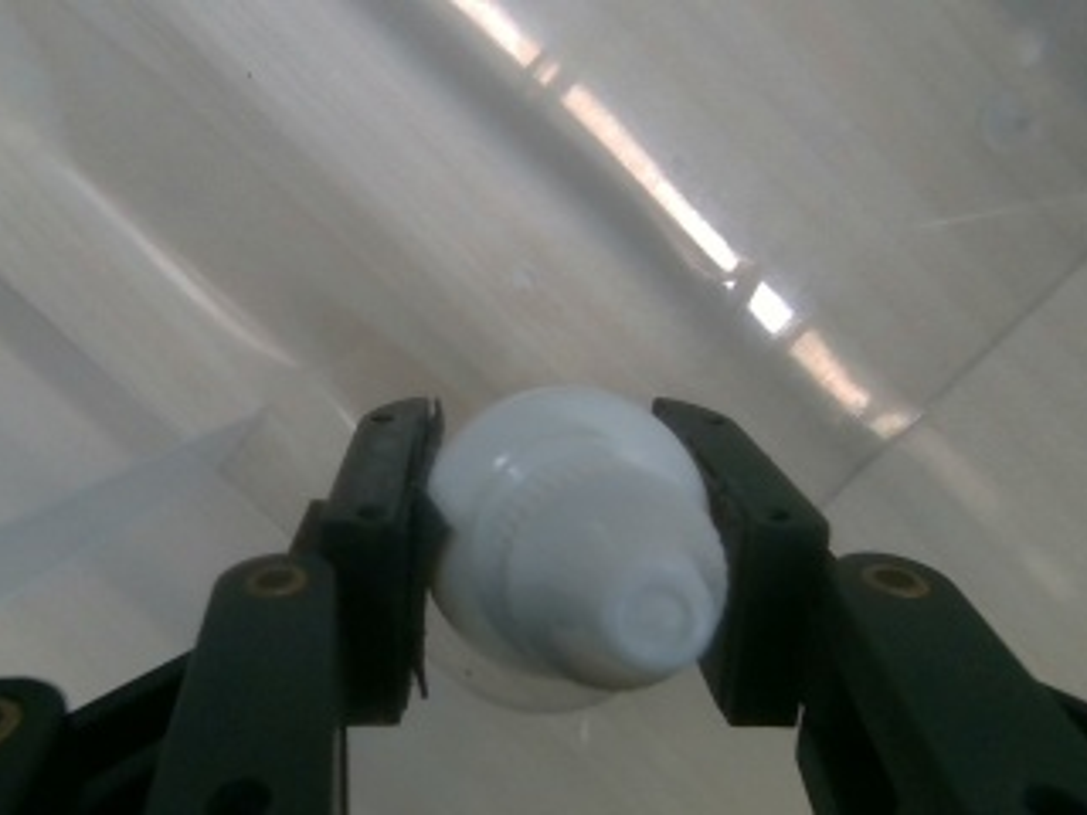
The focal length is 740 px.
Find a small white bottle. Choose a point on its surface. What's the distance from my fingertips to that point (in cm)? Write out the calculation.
Where the fingertips would meet: at (529, 450), depth ≈ 11.2 cm
Small white bottle: at (579, 585), depth ≈ 6.6 cm
Forward = object depth - fingertip depth = 6.6 - 11.2 = -4.6 cm
Right of the fingertips ≈ 0.1 cm
Down from the fingertips ≈ 1.0 cm
Straight-line distance = √(forward² + right² + down²) = √((-4.6)² + 0.1² + 1.0²) = 4.7 cm
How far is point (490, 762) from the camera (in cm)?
15.9
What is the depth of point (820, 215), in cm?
13.5
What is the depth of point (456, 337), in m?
0.142
